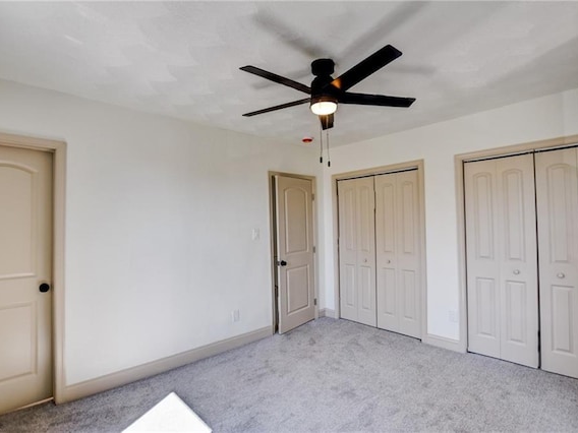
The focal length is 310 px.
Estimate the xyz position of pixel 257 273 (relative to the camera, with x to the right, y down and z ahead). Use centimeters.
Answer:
(-38, 71, 376)

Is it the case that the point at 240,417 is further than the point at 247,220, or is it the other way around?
the point at 247,220

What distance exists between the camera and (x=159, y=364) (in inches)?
115

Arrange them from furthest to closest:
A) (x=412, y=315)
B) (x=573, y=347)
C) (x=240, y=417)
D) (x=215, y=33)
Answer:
(x=412, y=315) > (x=573, y=347) > (x=240, y=417) > (x=215, y=33)

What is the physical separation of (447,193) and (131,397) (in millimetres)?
3622

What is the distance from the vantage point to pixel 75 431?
2.13 metres

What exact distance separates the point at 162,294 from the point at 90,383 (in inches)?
34.5

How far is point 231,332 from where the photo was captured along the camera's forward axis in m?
3.48

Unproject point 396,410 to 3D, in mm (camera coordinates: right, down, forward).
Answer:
(809, 1459, 2290)

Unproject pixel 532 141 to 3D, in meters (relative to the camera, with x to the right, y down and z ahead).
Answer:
(2.28, -0.70, 2.83)

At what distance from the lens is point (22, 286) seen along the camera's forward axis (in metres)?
2.42

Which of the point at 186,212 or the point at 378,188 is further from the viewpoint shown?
the point at 378,188

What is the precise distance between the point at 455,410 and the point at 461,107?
8.70 feet

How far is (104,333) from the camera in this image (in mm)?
2646

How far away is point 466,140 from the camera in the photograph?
3.24m

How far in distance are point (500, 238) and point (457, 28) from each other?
2180mm

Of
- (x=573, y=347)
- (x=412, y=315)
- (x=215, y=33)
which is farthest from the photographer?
(x=412, y=315)

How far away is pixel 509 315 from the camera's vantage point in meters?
3.00

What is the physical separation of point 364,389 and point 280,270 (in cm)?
172

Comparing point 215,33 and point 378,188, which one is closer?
point 215,33

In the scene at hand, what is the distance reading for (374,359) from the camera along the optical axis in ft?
10.3

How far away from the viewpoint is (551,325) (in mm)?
2771

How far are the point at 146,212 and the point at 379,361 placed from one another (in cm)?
273
